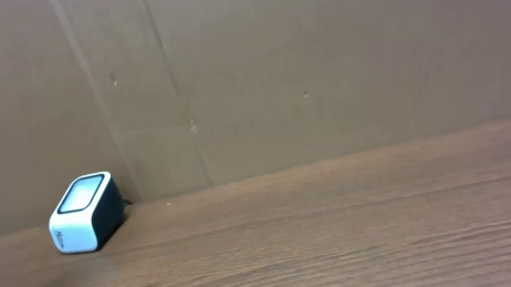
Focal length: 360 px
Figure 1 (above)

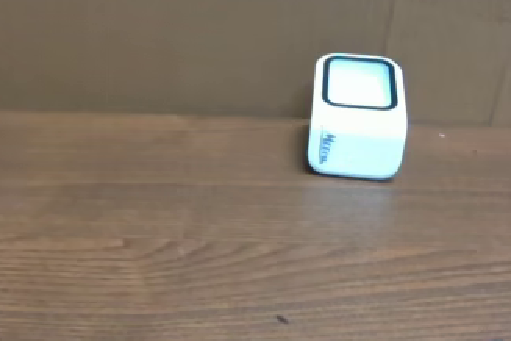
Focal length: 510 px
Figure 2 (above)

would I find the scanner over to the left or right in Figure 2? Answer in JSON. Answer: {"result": "right"}
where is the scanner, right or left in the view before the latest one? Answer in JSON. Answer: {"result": "left"}
